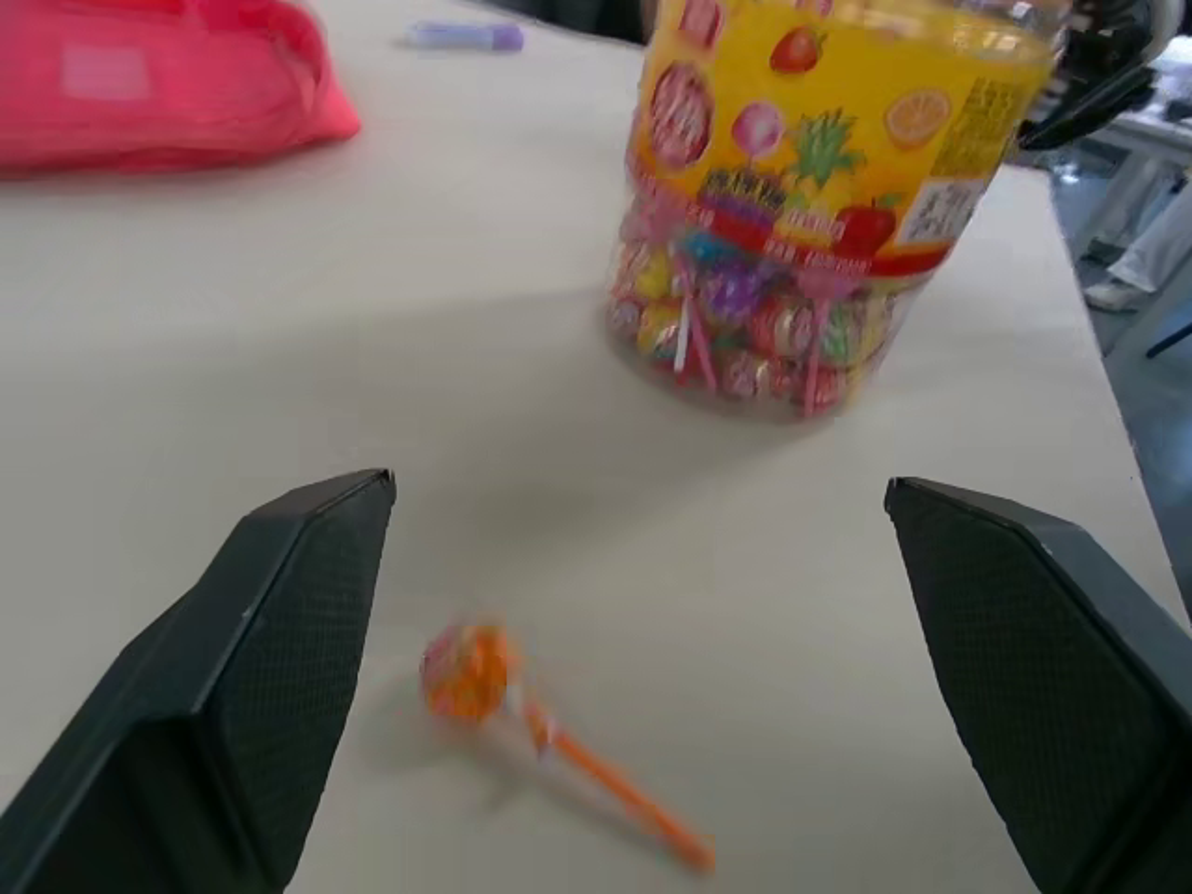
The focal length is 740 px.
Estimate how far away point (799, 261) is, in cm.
22.5
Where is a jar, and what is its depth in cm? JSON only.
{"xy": [820, 224], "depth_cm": 21.6}
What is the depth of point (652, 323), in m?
0.274
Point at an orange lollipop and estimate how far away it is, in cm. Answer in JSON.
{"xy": [466, 675], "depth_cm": 17.2}
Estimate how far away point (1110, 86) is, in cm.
23.4
